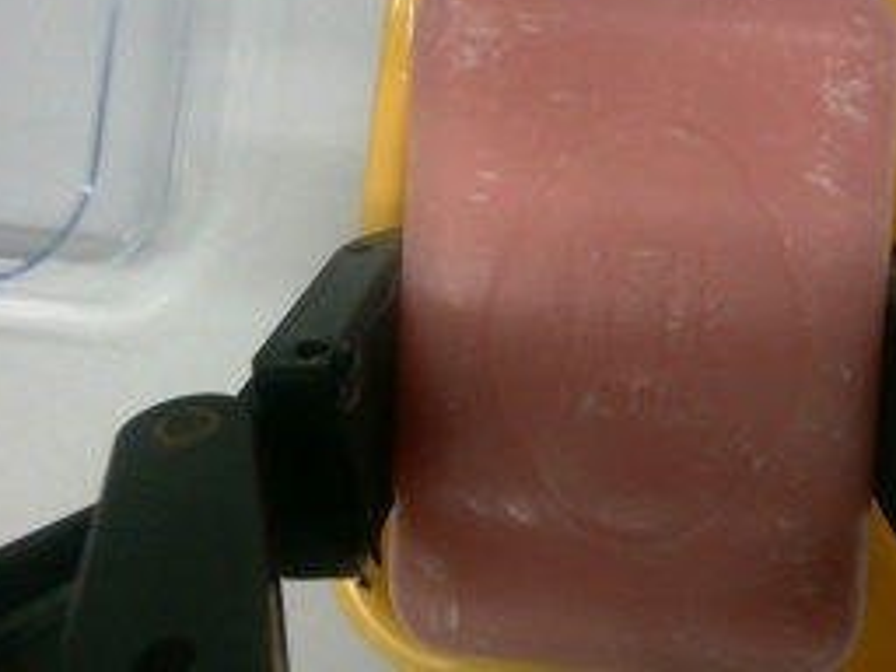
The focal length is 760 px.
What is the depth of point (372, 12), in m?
0.155
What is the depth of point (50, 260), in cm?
16.3
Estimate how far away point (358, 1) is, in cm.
15.6
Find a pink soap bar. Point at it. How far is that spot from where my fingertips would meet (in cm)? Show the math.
Where the fingertips would meet: at (605, 295), depth ≈ 11.2 cm
Pink soap bar: at (652, 169), depth ≈ 6.9 cm
Forward = object depth − fingertip depth = 6.9 − 11.2 = -4.3 cm
Right of the fingertips ≈ 0.1 cm
Down from the fingertips ≈ -1.4 cm
Total distance = √(forward² + right² + down²) = √((-4.3)² + 0.1² + (-1.4)²) = 4.5 cm
